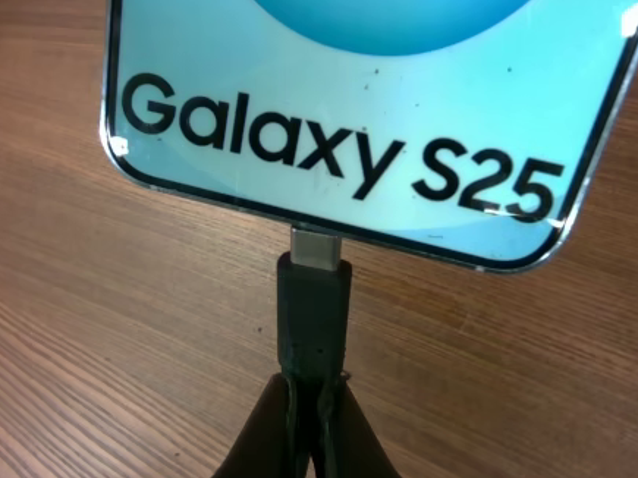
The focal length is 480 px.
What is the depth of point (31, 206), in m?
0.414
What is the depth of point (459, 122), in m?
0.061
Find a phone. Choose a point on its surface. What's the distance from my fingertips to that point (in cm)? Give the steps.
Where the fingertips would meet: at (308, 396), depth ≈ 9.5 cm
Phone: at (367, 98), depth ≈ 6.3 cm
Ahead = object depth − fingertip depth = 6.3 − 9.5 = -3.2 cm
Right of the fingertips ≈ 0.8 cm
Down from the fingertips ≈ -5.1 cm
Distance = √(ahead² + right² + down²) = √((-3.2)² + 0.8² + (-5.1)²) = 6.1 cm
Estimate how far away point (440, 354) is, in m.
0.277
